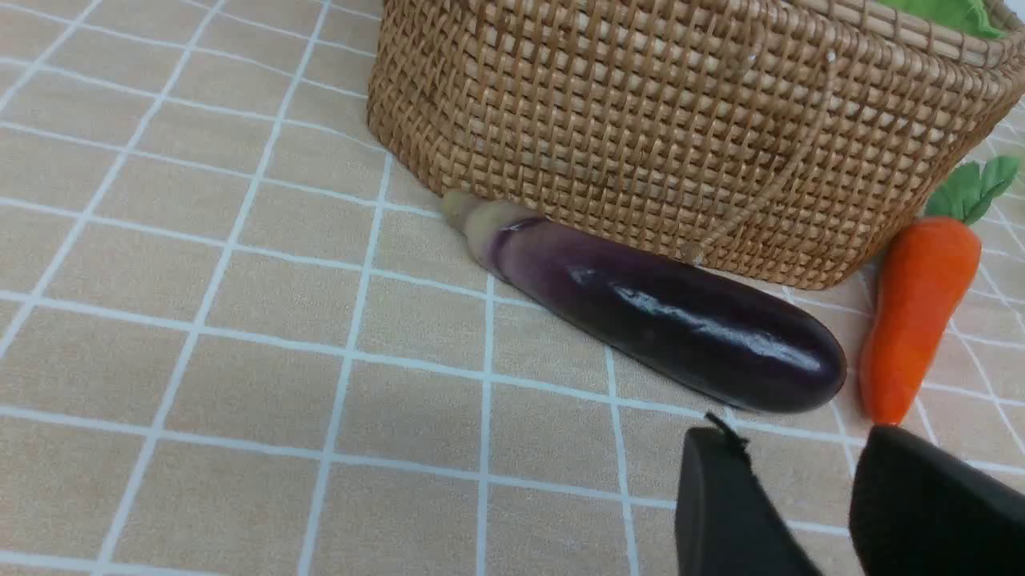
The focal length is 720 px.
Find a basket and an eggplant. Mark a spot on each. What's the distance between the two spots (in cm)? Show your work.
Basket: pixel (641, 120), depth: about 27.4 cm
Eggplant: pixel (665, 321), depth: about 25.4 cm
Gap across the image: about 7.6 cm
Depth gap = 27.4 - 25.4 = 2.0 cm
Total distance = sqrt(gap across the image^2 + depth gap^2) = sqrt(7.6^2 + 2.0^2) = 7.9 cm
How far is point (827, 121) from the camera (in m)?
0.271
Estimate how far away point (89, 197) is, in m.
0.252
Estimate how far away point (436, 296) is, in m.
0.271
